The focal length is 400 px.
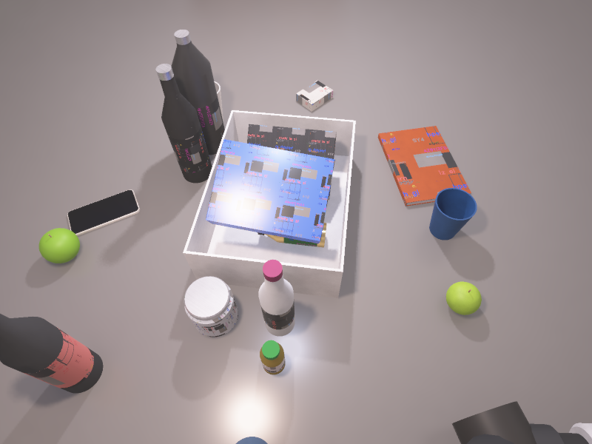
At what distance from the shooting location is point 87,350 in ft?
2.33

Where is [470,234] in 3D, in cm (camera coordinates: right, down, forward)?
(39.4, 2.8, 90.2)

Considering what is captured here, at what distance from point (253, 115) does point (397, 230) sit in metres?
0.44

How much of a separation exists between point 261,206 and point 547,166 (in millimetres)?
753

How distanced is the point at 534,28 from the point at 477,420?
134.1 cm

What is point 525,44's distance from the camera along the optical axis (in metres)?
1.30

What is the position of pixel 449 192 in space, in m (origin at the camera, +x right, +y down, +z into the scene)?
(0.330, -0.064, 0.857)

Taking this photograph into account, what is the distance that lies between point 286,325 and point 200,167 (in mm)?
445

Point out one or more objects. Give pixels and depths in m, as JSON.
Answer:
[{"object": "jar", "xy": [211, 306], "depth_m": 0.710}, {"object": "bottle", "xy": [198, 88], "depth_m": 0.880}, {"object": "box", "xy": [314, 95], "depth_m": 1.135}]

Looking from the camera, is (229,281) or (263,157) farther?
(229,281)

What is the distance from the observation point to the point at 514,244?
34.85 inches

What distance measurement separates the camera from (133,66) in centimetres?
127.1

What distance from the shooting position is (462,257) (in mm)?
870

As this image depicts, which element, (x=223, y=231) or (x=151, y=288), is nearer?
(x=151, y=288)

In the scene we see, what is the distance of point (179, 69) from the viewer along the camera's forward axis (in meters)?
0.85

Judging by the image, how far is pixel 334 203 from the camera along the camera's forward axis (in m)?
0.95

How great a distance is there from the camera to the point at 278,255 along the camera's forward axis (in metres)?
0.88

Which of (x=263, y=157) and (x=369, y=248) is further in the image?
(x=369, y=248)
